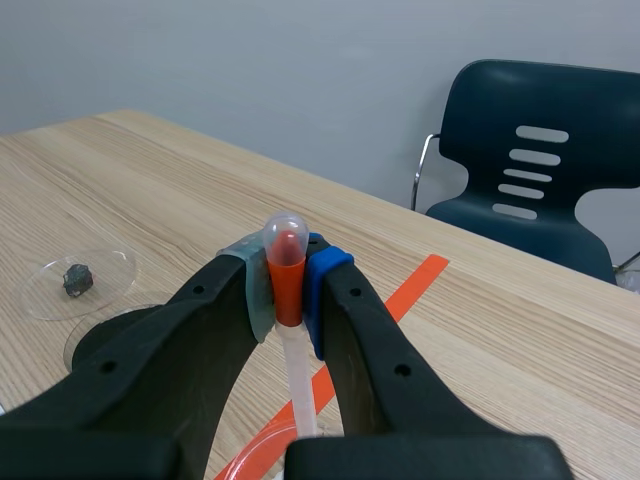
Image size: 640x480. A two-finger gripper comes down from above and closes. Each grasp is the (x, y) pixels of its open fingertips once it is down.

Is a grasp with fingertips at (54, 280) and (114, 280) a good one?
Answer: Yes

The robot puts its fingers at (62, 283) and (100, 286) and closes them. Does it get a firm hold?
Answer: Yes

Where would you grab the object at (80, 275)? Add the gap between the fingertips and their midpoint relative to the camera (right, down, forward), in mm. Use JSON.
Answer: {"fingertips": [[59, 284], [100, 288]], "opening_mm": 37, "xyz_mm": [-211, 42, 331]}

